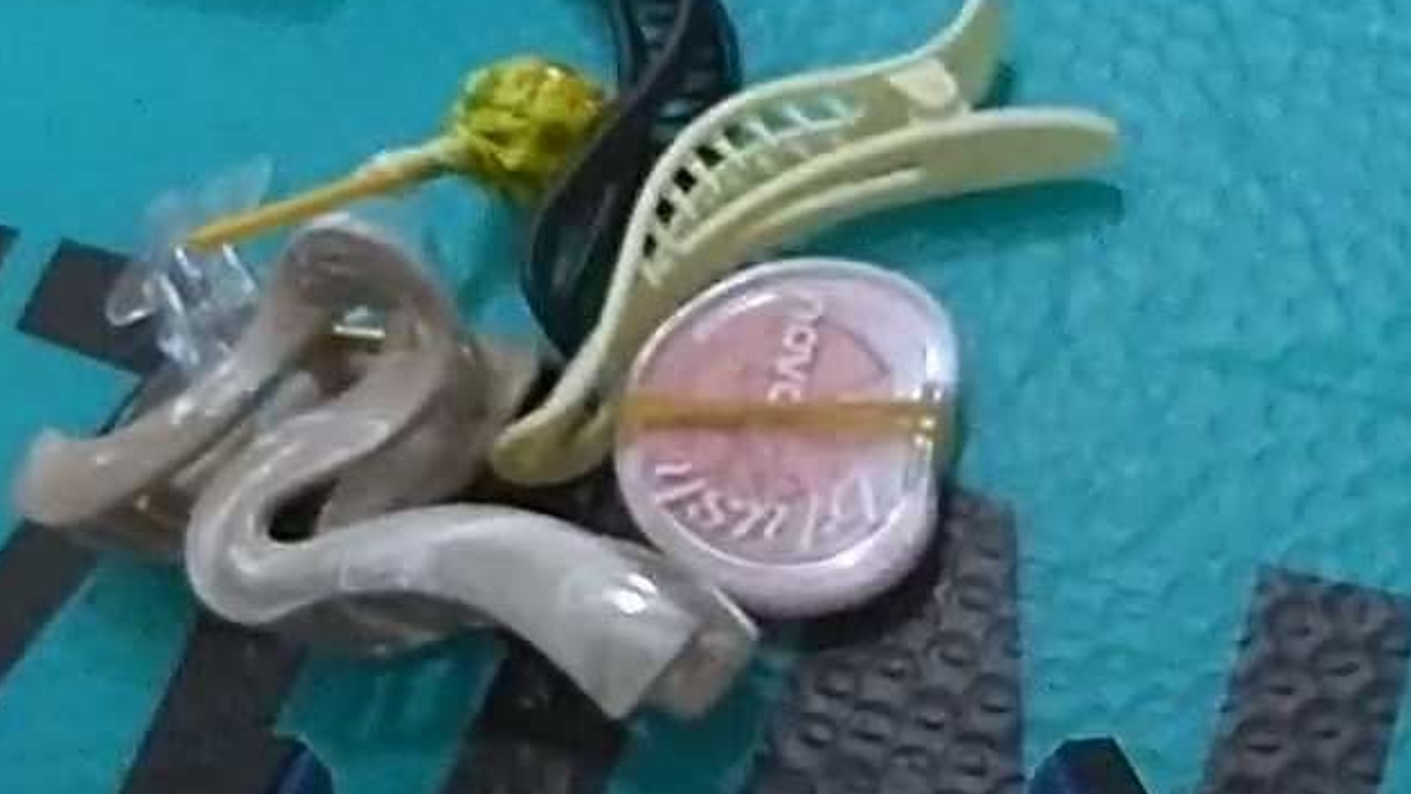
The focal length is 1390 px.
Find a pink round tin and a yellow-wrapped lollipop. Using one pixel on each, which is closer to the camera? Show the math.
Pink round tin: at (792, 459), depth ≈ 19.7 cm
Yellow-wrapped lollipop: at (521, 120), depth ≈ 22.5 cm
Depths: 19.7 < 22.5
Answer: pink round tin
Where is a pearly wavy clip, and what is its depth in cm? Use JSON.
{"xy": [397, 537], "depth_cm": 18.2}
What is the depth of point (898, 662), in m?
0.19
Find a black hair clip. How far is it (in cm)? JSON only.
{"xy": [634, 53], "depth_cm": 23.5}
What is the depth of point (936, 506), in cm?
19.2
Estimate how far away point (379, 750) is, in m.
0.21
